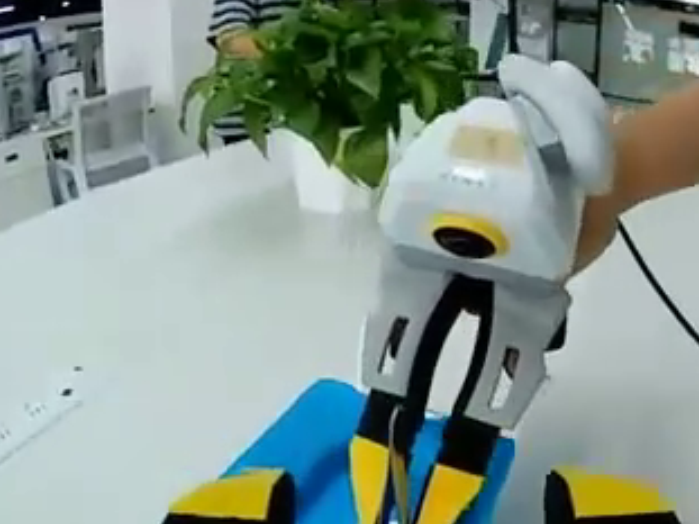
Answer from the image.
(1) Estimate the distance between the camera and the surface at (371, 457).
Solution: 189 mm
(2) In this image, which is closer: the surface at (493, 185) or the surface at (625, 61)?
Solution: The surface at (493, 185)
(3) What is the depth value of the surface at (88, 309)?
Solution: 472 mm
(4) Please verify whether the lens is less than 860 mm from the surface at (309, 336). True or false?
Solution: True
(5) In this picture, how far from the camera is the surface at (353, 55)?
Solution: 516 mm
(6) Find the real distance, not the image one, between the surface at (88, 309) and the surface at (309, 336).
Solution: 264 mm
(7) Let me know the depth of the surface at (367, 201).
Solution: 695 mm
